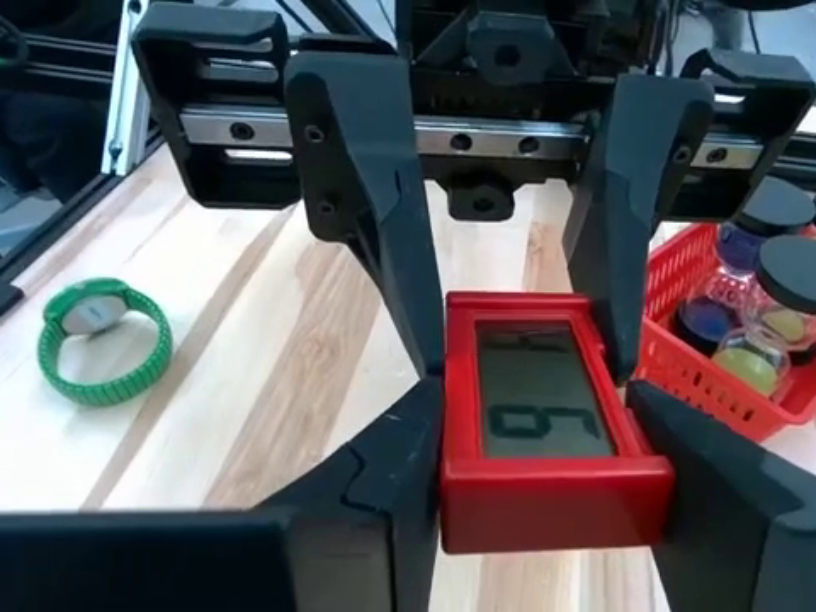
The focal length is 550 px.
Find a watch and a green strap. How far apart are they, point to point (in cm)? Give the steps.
Watch: at (87, 308), depth ~ 30.4 cm
Green strap: at (102, 393), depth ~ 28.2 cm
Gap across the image ~ 5.0 cm
Depth gap = 30.4 - 28.2 = 2.2 cm
Distance = sqrt(gap across the image**2 + depth gap**2) = sqrt(5.0**2 + 2.2**2) = 5.5 cm
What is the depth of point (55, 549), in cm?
3.6
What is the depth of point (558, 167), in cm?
17.4
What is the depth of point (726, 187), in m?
0.19
